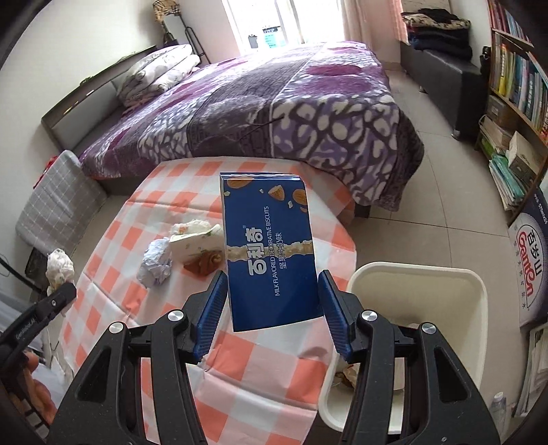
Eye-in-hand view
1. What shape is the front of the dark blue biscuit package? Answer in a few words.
A tall rectangle
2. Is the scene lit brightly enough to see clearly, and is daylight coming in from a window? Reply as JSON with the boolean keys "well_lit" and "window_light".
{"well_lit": true, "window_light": true}
3. What's the as-the-crow-flies distance from the blue biscuit box seen at (270, 249) to the bed seen at (274, 102)? Use a full sentence.
The distance separating the blue biscuit box seen at (270, 249) and the bed seen at (274, 102) is roughly 43.2 centimetres.
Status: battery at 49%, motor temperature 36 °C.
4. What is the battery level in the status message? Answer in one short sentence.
The battery is at 49%.
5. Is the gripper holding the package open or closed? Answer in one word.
Closed
